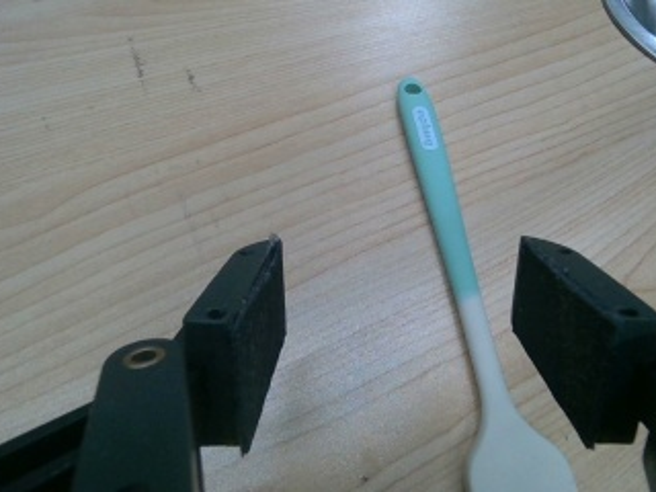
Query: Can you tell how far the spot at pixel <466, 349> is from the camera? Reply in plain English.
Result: The distance between the lens and the spot at pixel <466, 349> is 149 millimeters.
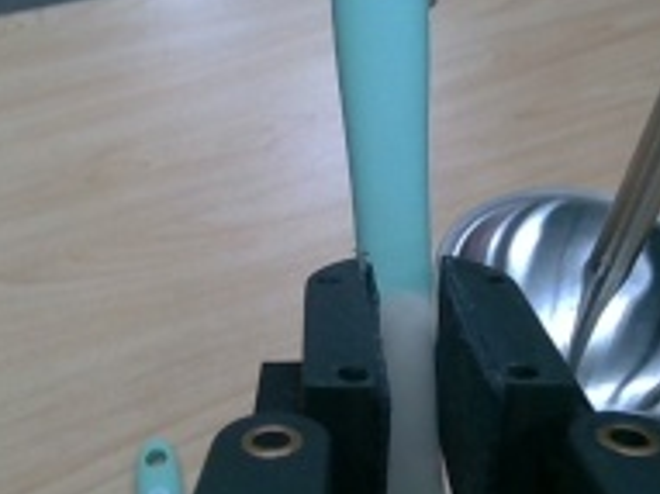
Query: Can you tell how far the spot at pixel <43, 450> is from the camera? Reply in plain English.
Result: The distance between the lens and the spot at pixel <43, 450> is 269 millimeters.
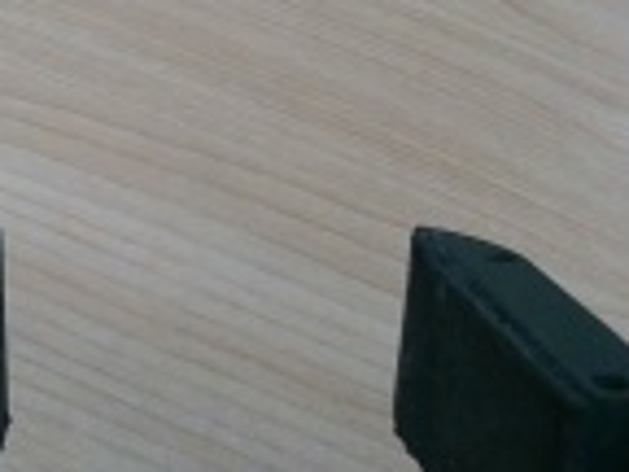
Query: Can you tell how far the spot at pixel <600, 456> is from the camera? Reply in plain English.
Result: The distance between the lens and the spot at pixel <600, 456> is 76 millimeters.
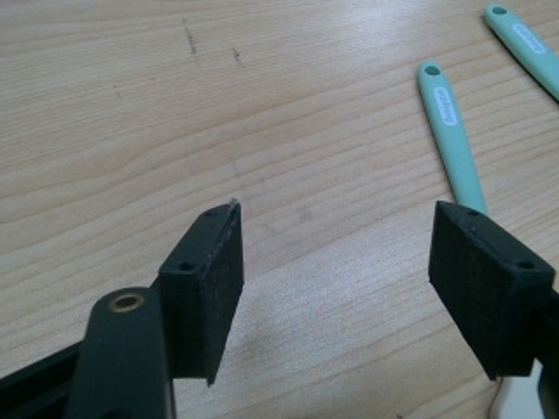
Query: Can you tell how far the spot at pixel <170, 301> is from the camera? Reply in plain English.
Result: The distance between the lens and the spot at pixel <170, 301> is 71 millimeters.
